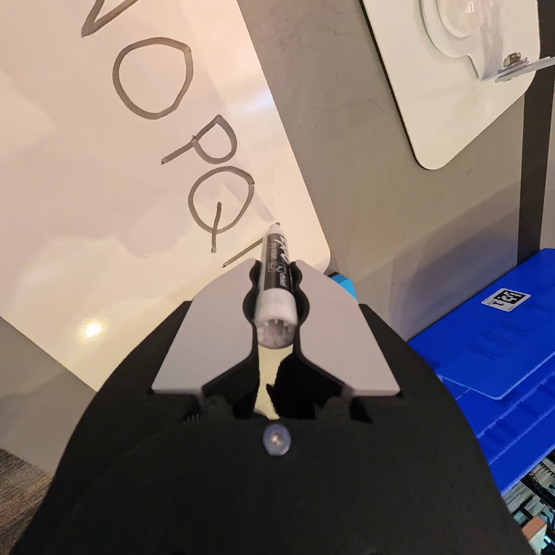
farther from viewpoint the spot at (271,137) vs the spot at (399,475): the spot at (271,137)
farthest of the spot at (547,421) and the spot at (85,314): the spot at (547,421)
the spot at (39,412) distance to camera: 17.6 centimetres
the spot at (316,40) depth estimate: 16.6 centimetres
the spot at (95,501) depth: 4.1 centimetres
distance the spot at (39,412) to the spot at (399,475): 25.1 centimetres
